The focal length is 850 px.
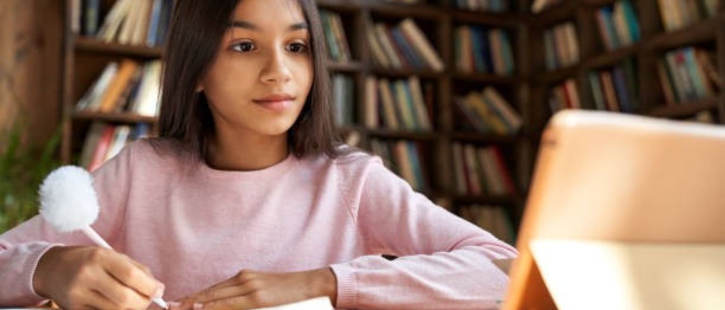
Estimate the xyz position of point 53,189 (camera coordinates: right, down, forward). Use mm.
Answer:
(-259, 29, 714)

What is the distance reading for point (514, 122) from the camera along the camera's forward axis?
4340mm

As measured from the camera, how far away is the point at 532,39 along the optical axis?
14.6 ft

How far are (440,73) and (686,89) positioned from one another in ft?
4.07

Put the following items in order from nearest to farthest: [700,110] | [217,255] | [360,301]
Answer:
[360,301], [217,255], [700,110]

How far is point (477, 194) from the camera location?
426cm

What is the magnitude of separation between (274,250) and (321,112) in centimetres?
22

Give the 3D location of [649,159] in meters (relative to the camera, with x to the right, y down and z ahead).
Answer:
(0.18, 0.00, 0.53)

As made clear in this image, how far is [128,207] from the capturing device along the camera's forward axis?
123 cm

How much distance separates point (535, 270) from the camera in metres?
0.56

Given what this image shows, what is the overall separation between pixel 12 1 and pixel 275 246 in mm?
2816

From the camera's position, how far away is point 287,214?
125cm

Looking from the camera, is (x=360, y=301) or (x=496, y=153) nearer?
(x=360, y=301)

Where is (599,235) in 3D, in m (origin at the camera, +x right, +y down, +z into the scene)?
(0.16, 0.05, 0.56)

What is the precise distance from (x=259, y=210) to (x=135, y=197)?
182 mm

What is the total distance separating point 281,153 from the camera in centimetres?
129

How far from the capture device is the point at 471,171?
427 centimetres

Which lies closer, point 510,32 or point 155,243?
point 155,243

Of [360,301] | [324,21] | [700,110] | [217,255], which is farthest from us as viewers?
[324,21]

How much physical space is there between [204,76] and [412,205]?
1.12 ft

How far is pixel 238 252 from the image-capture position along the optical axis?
1188 millimetres

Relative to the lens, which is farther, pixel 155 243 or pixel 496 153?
pixel 496 153

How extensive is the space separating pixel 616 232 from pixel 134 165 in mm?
852
